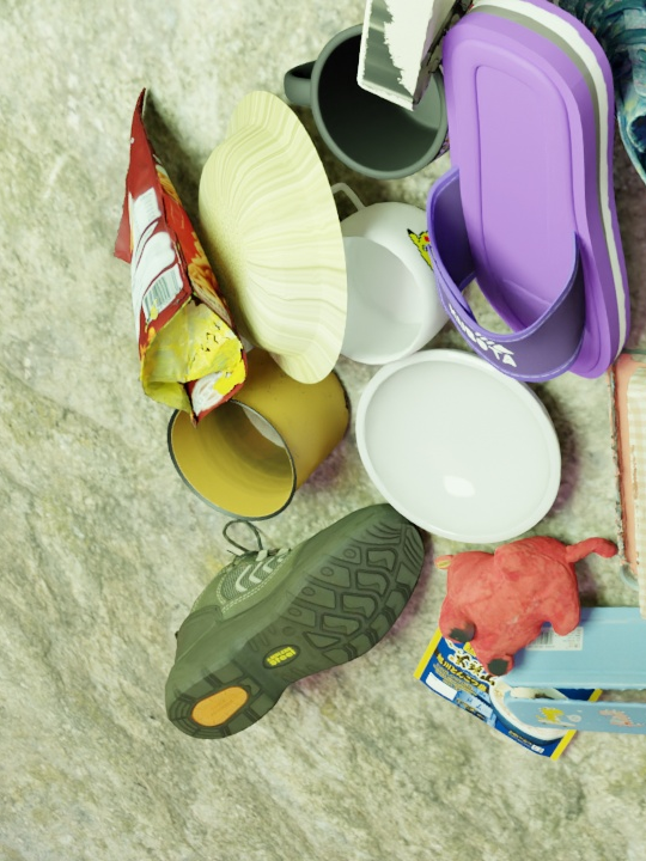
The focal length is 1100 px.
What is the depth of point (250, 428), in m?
0.742
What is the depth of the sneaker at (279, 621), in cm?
87.4
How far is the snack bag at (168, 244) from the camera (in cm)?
72.0
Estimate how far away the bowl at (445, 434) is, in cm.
76.0
